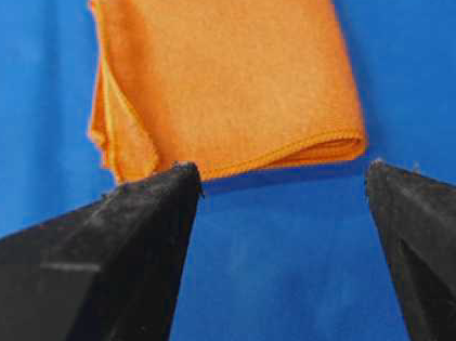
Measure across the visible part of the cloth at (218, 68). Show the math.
Physical size ~ 13.9 cm
Opposite edges: (95, 86), (344, 51)
Size in pixels = sqrt((344 - 95)**2 + (86 - 51)**2) = 251 px
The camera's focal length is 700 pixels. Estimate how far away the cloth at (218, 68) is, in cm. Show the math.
Distance from the camera = focal length * physical size / size in pixels = 700 * 13.9 / 251 = 38.8 cm
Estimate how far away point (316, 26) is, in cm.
40.6
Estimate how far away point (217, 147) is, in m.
0.363
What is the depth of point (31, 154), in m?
0.375
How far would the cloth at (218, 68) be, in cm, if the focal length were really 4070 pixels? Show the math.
Distance from the camera = focal length * physical size / size in pixels = 4070 * 13.9 / 251 = 225.4 cm
